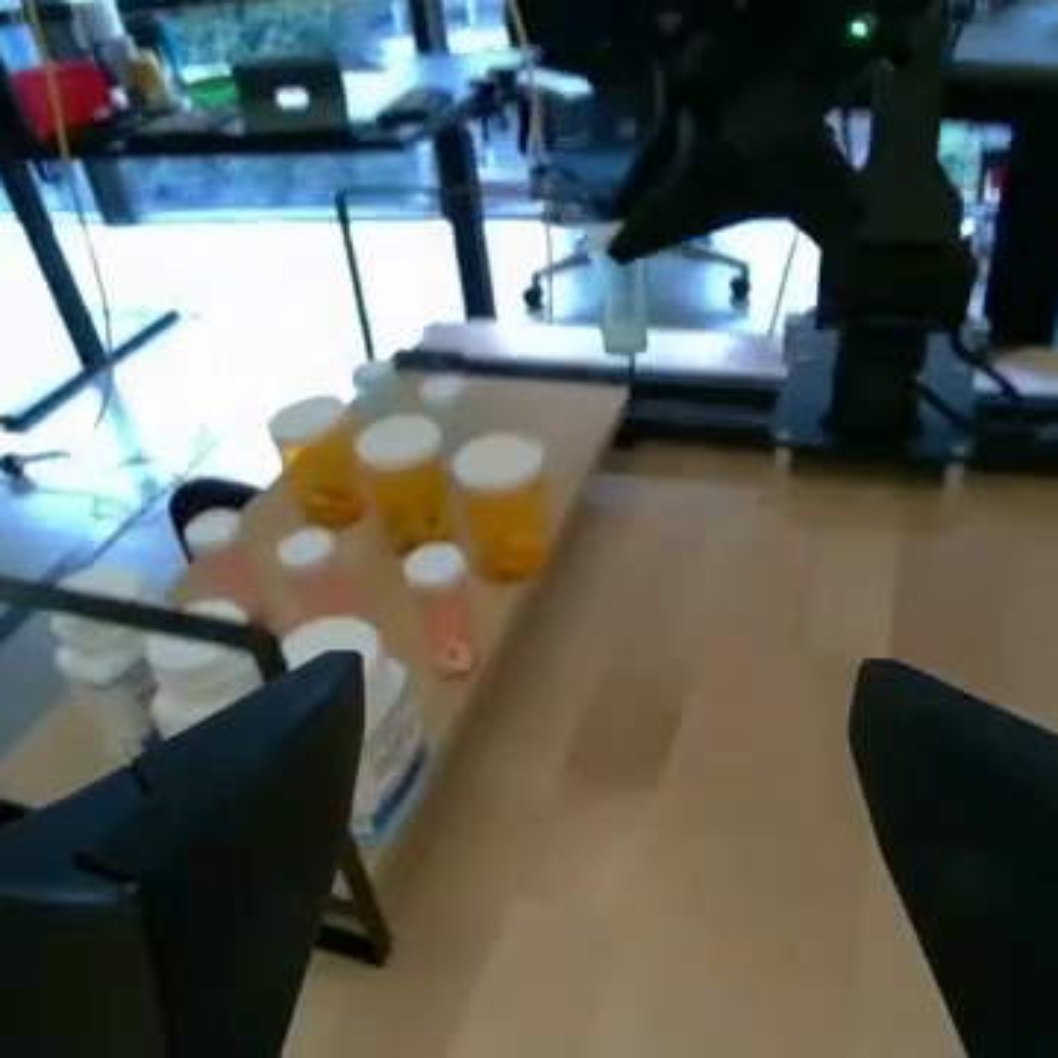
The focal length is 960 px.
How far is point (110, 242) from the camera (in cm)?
384.6
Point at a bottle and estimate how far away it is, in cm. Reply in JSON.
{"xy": [207, 674], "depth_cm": 35.5}
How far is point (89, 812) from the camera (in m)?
0.07
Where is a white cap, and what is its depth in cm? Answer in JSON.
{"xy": [395, 442], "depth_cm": 49.9}
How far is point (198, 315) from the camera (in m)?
3.19
